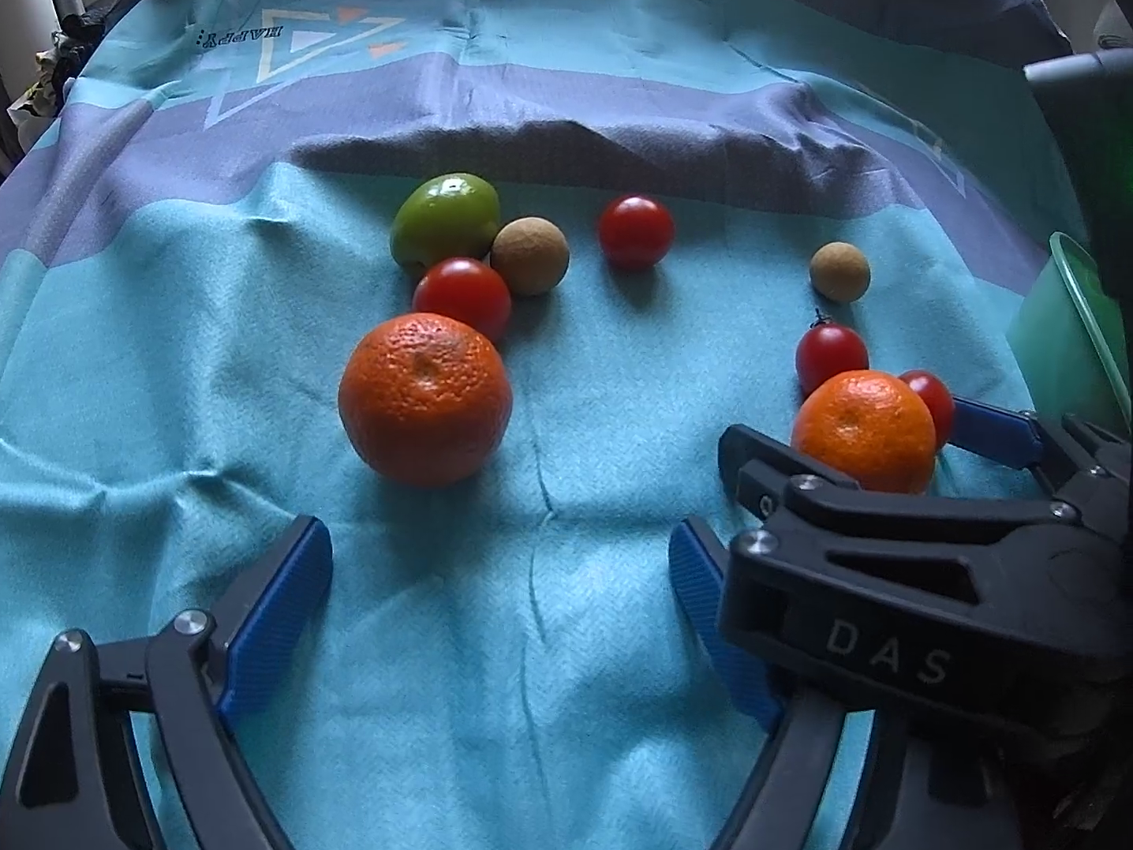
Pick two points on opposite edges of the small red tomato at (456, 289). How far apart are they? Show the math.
Real size: about 2.7 cm
Endpoints: (423, 277), (510, 310)
Size in pixels = sqrt((510 - 423)^2 + (310 - 277)^2) = 93 px
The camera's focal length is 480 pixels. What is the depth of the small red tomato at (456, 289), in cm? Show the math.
Depth = focal length * real size / size in pixels = 480 * 2.7 / 93 = 13.9 cm
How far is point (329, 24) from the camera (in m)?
0.302
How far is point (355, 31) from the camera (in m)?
0.297
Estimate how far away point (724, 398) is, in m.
0.143
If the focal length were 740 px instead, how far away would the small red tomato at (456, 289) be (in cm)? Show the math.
Depth = focal length * real size / size in pixels = 740 * 2.7 / 93 = 21.5 cm
